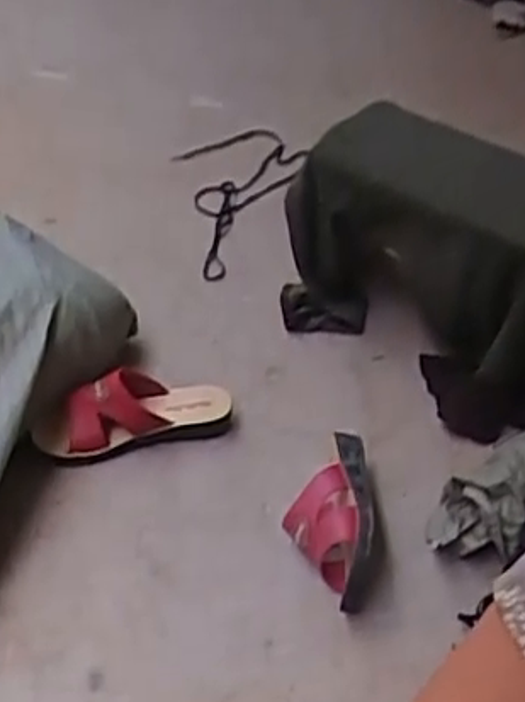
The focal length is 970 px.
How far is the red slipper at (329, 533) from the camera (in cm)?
106.5
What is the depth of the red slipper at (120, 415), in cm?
118.1
